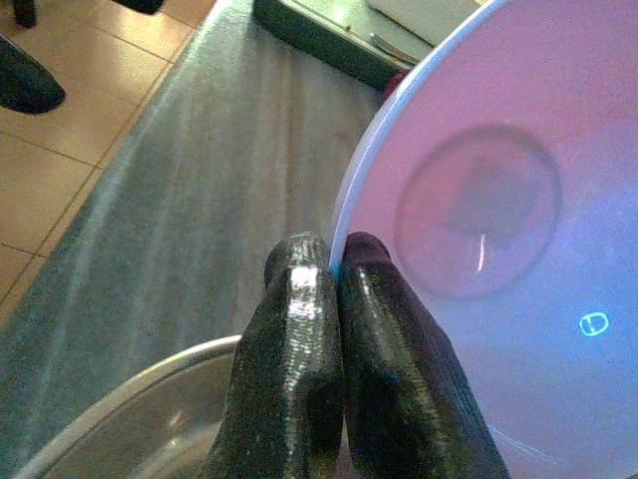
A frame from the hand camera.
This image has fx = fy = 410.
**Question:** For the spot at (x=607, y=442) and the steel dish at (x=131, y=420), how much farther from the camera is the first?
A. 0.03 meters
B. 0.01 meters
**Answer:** A

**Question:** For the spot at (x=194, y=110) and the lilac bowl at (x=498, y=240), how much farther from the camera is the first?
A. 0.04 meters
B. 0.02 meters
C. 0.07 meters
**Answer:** C

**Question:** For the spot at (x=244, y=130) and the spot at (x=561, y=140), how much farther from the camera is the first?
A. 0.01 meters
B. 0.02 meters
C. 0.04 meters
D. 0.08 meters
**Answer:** D

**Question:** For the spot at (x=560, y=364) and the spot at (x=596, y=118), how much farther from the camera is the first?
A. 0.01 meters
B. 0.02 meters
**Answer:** B

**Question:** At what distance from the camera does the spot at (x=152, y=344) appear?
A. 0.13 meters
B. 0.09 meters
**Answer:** A

